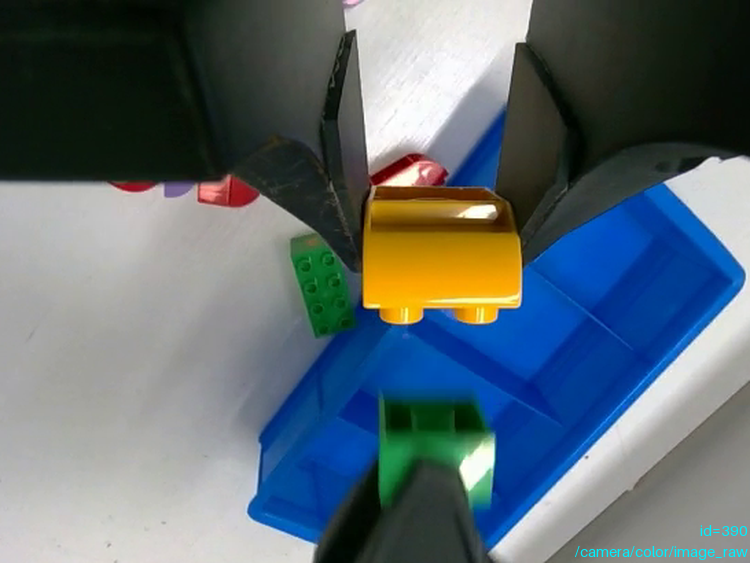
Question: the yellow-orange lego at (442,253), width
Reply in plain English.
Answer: Something like 3.5cm.

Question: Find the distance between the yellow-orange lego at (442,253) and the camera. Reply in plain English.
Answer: About 10.7cm from the camera.

